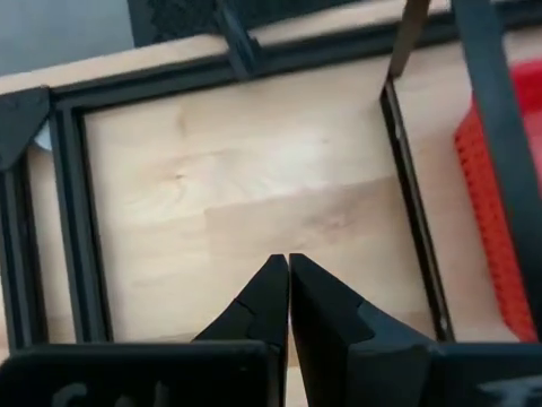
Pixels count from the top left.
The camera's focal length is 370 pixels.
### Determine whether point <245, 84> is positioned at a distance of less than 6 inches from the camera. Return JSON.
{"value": false}

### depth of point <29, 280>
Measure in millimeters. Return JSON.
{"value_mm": 285}

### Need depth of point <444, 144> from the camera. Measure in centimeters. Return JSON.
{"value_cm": 25.0}

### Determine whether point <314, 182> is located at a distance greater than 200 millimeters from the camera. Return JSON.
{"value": true}

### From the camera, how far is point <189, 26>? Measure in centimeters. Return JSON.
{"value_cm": 58.6}

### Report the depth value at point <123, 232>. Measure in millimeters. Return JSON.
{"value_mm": 295}

